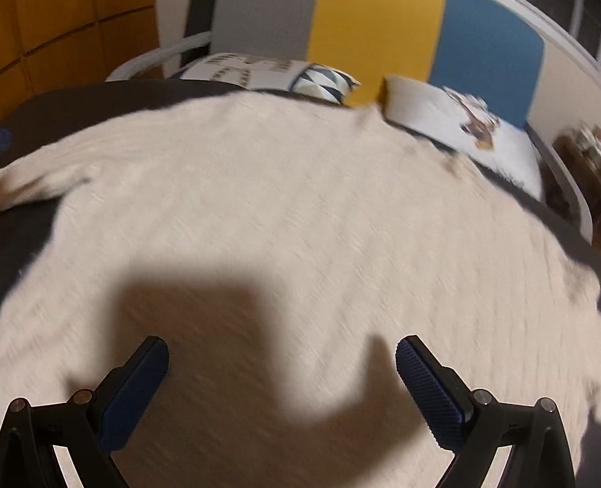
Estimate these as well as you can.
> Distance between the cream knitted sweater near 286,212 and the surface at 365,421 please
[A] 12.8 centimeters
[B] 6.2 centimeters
A
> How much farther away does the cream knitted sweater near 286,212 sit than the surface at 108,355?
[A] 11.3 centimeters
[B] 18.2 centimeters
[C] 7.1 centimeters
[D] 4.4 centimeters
C
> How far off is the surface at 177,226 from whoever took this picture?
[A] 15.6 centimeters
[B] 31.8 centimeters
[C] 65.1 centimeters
A
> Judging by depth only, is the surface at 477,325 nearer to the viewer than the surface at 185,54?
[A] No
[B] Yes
B
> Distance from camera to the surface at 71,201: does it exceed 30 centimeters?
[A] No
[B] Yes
A
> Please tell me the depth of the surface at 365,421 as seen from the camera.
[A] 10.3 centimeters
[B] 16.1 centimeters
A
